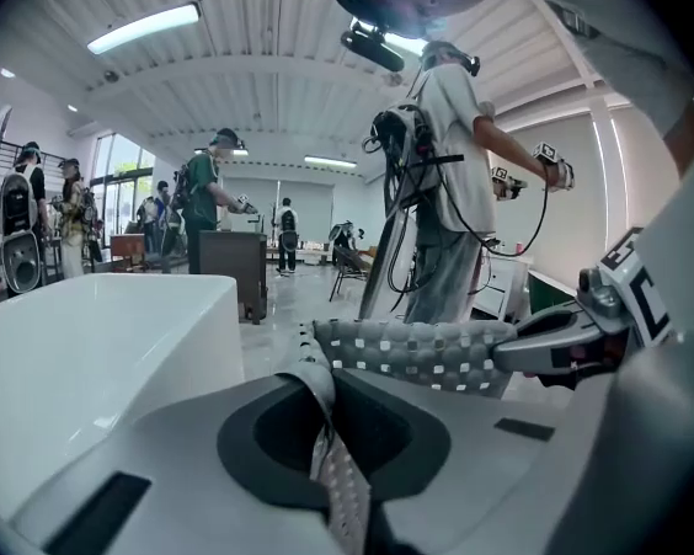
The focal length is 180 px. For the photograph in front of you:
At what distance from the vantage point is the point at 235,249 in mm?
1223

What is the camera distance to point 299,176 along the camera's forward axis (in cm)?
452.5

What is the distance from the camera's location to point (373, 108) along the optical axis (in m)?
2.379

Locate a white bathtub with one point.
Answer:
[81, 332]

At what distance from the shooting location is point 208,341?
0.303 meters

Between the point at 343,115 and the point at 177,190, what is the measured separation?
2.877m

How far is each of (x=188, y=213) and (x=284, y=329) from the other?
4.041 ft

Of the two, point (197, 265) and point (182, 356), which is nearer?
point (182, 356)

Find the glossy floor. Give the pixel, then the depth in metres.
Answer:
(291, 314), 1.716 metres

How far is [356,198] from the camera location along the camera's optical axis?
4.980 metres

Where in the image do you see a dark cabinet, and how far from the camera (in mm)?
(230, 270), 1237 mm

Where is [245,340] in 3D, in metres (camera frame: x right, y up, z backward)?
(-0.707, -0.447, -1.152)

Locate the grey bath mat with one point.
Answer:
(415, 355)

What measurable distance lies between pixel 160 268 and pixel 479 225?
4.992m

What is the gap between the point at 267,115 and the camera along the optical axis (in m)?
2.417

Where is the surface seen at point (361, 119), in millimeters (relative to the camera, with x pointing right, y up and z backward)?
(314, 2765, -2709)

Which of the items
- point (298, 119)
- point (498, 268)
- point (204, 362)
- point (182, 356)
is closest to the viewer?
point (182, 356)

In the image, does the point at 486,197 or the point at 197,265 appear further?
the point at 197,265

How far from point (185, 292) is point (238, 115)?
142.57 inches

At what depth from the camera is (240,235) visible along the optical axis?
121.6 centimetres

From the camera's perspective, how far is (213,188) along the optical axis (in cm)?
116.4
